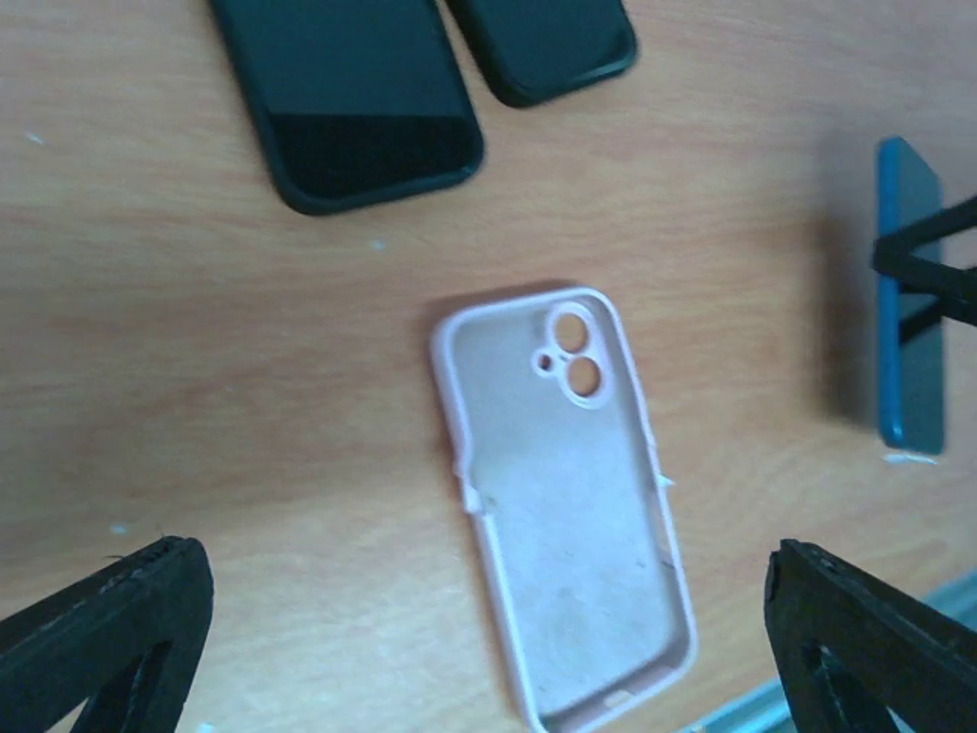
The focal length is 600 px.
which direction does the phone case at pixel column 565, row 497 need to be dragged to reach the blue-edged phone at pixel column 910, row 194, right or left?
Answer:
Right.
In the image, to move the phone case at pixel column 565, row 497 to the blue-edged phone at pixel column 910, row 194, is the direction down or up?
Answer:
Up.
